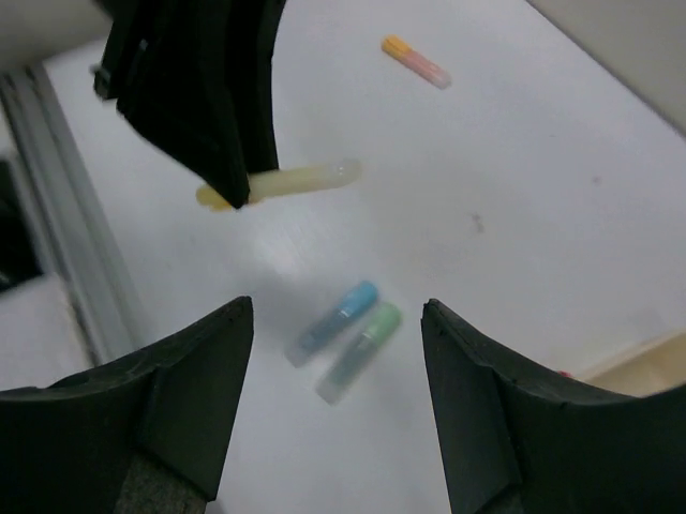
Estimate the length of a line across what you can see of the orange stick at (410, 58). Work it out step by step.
Actual size: about 11.9 cm
Endpoints: (384, 39), (448, 85)
Size in the image = sqrt((448 - 384)^2 + (85 - 39)^2) = 79 px
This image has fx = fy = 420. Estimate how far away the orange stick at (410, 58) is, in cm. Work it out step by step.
Depth = focal length * actual size / size in the image = 420 * 11.9 / 79 = 63.3 cm
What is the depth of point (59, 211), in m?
0.52
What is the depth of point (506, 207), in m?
0.51
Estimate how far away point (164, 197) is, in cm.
52.4
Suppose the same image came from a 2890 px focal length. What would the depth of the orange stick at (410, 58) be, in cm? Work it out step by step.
Depth = focal length * actual size / size in the image = 2890 * 11.9 / 79 = 435.3 cm
